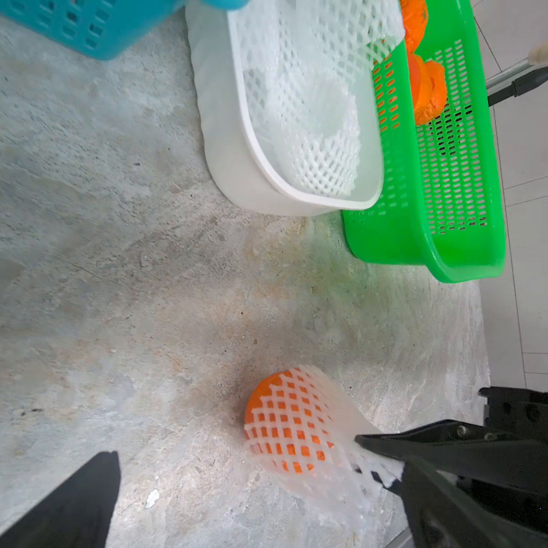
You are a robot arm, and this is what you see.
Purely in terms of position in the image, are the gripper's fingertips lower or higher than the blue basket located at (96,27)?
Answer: Lower
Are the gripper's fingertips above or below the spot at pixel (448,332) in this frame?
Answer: Below
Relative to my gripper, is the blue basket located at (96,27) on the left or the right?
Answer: Left
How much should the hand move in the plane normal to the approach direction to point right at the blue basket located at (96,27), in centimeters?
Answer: 8.4 centimeters to the left, 12.8 centimeters up
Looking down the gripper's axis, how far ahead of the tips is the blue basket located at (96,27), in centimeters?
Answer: 13.0 centimeters
